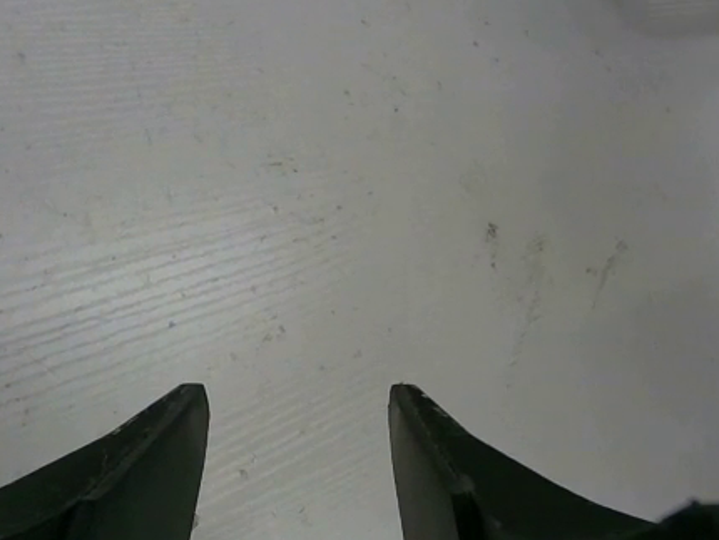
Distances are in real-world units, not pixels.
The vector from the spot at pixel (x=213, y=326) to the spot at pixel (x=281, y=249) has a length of 0.045 m.
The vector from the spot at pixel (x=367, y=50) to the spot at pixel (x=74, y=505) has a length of 0.284 m.
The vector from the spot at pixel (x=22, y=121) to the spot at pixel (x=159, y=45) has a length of 0.066 m.
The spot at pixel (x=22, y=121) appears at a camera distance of 0.226 m.
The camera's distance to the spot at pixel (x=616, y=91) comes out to 0.427 m.
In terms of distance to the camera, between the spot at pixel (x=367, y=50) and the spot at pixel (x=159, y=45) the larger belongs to the spot at pixel (x=367, y=50).
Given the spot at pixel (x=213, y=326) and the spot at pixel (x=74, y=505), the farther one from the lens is the spot at pixel (x=213, y=326).
